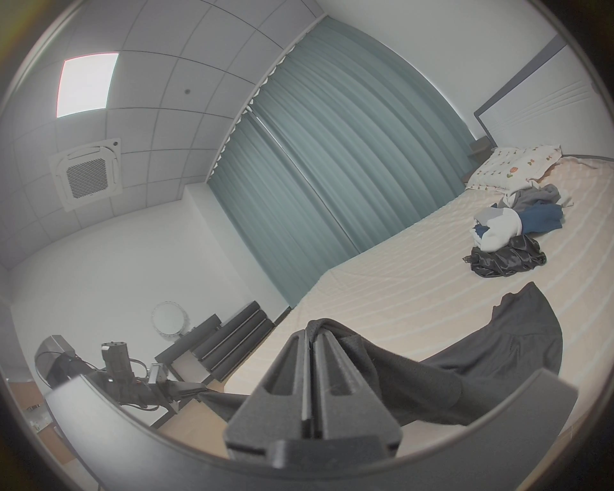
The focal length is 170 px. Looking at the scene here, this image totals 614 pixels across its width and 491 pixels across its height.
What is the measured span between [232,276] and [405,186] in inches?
107.35

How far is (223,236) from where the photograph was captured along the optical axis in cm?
264.6

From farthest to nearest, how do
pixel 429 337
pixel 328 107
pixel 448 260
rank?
pixel 328 107
pixel 448 260
pixel 429 337

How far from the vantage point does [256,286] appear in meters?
2.66

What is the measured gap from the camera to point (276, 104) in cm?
171.1

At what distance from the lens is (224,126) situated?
202.9cm

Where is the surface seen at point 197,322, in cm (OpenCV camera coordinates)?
(-162.0, 113.1, 205.0)

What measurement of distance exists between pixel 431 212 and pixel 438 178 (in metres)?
0.34

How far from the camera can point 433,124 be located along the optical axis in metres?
1.09

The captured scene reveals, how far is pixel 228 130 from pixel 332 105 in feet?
5.57

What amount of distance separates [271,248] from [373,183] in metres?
1.75

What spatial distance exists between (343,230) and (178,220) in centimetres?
286.5

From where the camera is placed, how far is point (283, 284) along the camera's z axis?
8.996 ft

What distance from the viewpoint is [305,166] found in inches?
73.25

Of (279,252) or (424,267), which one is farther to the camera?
(279,252)

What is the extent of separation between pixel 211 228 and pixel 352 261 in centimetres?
231.7

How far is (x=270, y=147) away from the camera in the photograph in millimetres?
1979

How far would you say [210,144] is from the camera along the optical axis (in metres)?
2.17

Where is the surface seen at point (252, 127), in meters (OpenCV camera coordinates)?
(-0.769, -1.679, 1.993)

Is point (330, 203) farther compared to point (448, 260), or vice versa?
point (330, 203)

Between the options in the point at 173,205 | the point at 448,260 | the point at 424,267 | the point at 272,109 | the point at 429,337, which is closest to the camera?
the point at 429,337

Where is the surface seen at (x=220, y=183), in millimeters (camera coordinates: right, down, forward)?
(-1548, -1121, 2677)

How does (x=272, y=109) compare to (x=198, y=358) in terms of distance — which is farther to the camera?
(x=272, y=109)
